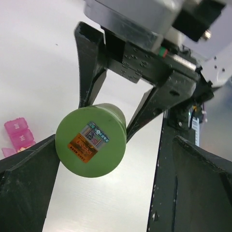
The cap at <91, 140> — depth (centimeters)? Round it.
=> The camera is 13 centimetres from the cap at <91, 140>.
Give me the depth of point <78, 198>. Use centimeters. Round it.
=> Around 38 centimetres.
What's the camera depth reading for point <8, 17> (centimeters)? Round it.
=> Roughly 51 centimetres from the viewpoint.
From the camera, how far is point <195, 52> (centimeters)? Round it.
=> 79 centimetres.
